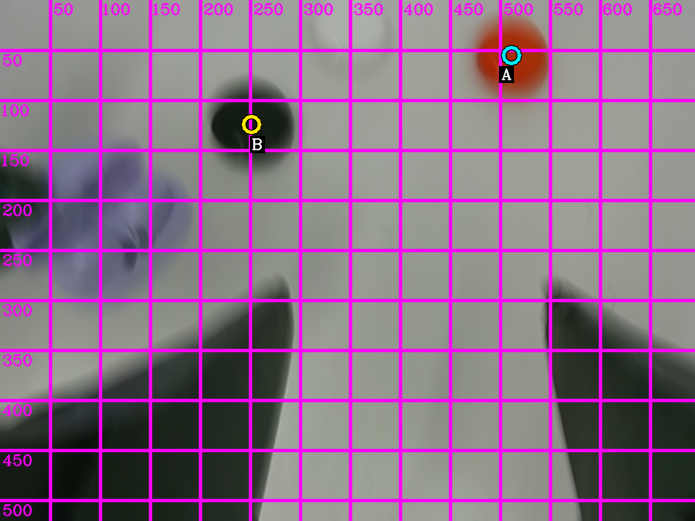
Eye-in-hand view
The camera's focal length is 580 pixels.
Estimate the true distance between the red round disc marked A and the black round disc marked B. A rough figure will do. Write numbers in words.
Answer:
Seventeen centimetres
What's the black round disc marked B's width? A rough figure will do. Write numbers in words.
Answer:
Five centimetres
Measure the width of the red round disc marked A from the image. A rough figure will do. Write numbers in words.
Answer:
Five centimetres
